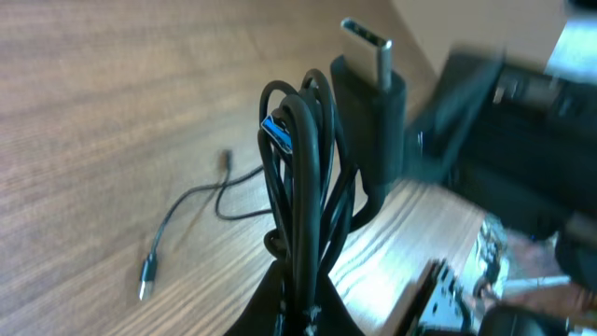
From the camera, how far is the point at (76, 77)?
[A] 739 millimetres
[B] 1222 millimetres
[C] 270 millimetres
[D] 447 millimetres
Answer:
C
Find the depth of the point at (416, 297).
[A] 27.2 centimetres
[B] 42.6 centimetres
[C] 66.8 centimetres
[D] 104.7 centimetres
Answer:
B
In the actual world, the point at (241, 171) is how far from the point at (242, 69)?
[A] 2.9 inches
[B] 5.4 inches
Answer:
B
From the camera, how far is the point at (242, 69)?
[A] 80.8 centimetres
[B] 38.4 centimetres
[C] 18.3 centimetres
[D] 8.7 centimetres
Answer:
B
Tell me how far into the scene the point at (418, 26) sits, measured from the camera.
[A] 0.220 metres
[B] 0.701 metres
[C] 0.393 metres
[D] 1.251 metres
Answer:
B
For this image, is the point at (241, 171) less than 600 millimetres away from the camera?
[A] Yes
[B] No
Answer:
A
